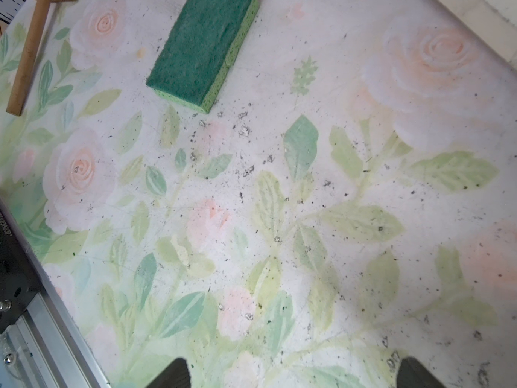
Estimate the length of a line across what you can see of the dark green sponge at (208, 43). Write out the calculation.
Real span ≈ 7.2 cm
Edge pixels: (173, 26), (236, 57)
Span in pixels = √((236 - 173)² + (57 - 26)²) = 70 px
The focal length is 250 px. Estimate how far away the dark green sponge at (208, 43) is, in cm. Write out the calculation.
Distance from the camera = focal length · real span / span in pixels = 250 · 7.2 / 70 = 25.7 cm
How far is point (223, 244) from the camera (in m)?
0.218
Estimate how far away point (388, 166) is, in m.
0.191
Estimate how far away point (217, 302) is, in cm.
21.1
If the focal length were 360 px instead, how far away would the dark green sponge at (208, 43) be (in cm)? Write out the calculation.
Distance from the camera = focal length · real span / span in pixels = 360 · 7.2 / 70 = 37.0 cm
